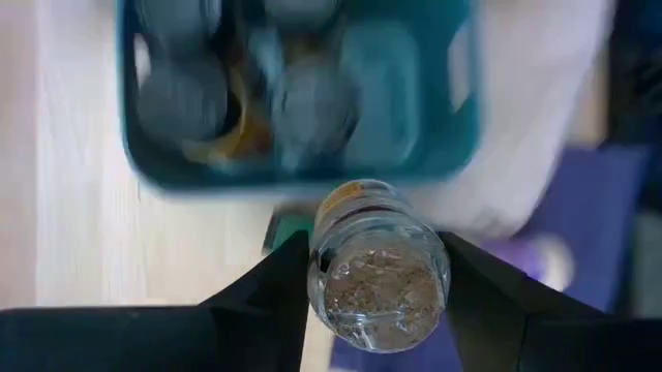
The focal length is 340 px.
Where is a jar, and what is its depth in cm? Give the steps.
Location: (380, 267)
Endpoints: (310, 260), (449, 272)
Apparent size = sqrt((449 - 310)^2 + (272 - 260)^2) = 140 px
Actual size: about 3.7 cm
Distance from the camera = focal length * actual size / apparent size = 340 * 3.7 / 140 = 9.0 cm
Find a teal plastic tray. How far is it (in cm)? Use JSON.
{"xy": [410, 45], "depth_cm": 26.1}
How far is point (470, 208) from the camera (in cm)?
26.0
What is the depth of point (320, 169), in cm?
25.7
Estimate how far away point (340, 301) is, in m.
0.084
